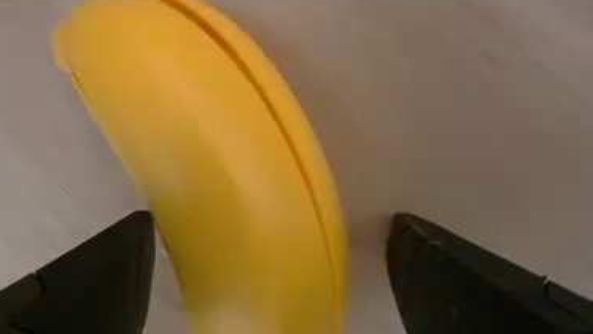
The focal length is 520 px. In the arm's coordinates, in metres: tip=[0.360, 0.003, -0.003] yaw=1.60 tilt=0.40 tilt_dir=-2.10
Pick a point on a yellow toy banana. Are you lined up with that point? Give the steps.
Yellow toy banana: at (224, 172)
Going straight down, the gripper lands at: (276, 234)
Offset right in the image ≈ -0.001 m
Offset up in the image ≈ 0.019 m
Image right, in the arm's axes = (cos(yaw), sin(yaw)) = (cos(1.60), sin(1.60)) = (-0.029, 1.000)
Image up, in the arm's axes = (-sin(yaw), cos(yaw)) = (-1.000, -0.029)
Move = offset right * image right + offset up * image up = -0.001 * (-0.029, 1.000) + 0.019 * (-1.000, -0.029) = (-0.019, -0.002) m
Goal = tip + move = (0.360, 0.003) + (-0.019, -0.002) = (0.341, 0.001) m
Distance to move = sqrt((-0.019)^2 + (-0.002)^2) = 0.019 m
Lined up (within 0.02 m)? 0.019 < 0.02, so yes
